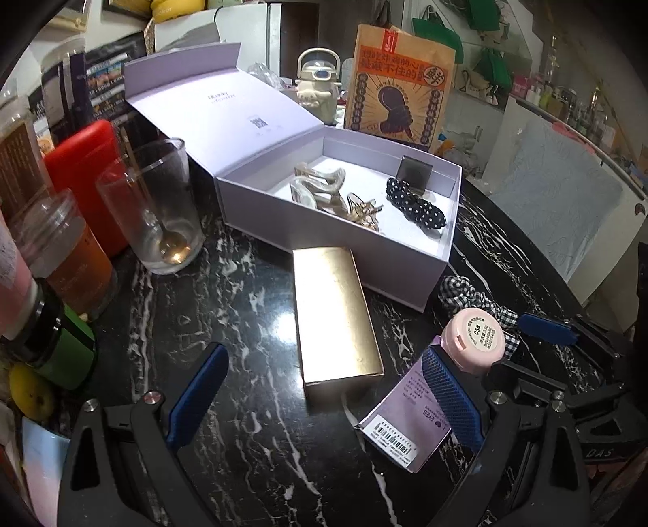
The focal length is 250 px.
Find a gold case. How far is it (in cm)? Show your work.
Position in the image: (336, 316)
Edges: (296, 331), (370, 319)
Span in pixels = √((370 − 296)² + (331 − 319)²) = 75 px
Real span ≈ 4.5 cm
Distance = focal length × real span / span in pixels = 250 × 4.5 / 75 = 15.0 cm
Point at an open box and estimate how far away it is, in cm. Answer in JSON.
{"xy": [308, 227], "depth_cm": 19.8}
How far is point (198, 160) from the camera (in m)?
0.21
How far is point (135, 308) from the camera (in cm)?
17.9
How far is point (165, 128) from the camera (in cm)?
20.4
